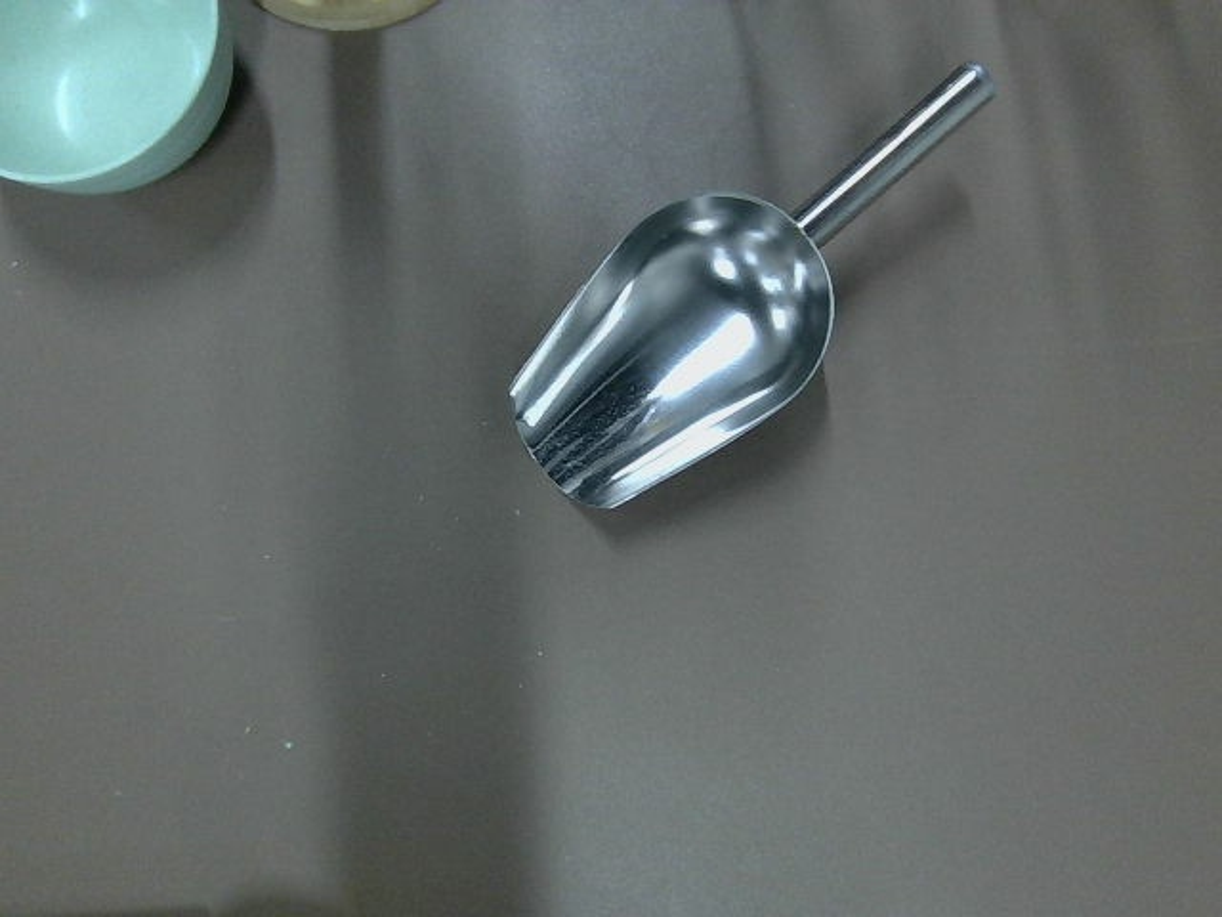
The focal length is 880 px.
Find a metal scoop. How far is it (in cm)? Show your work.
Location: (697, 329)
Opposite edges: (549, 477), (960, 66)
Span in pixels = sqrt((960 - 549)**2 + (477 - 66)**2) = 581 px
Actual span ~ 23.4 cm
Depth = focal length * actual span / span in pixels = 880 * 23.4 / 581 = 35.4 cm
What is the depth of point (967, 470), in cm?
38.4
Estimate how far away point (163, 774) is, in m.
0.388
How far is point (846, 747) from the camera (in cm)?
37.4
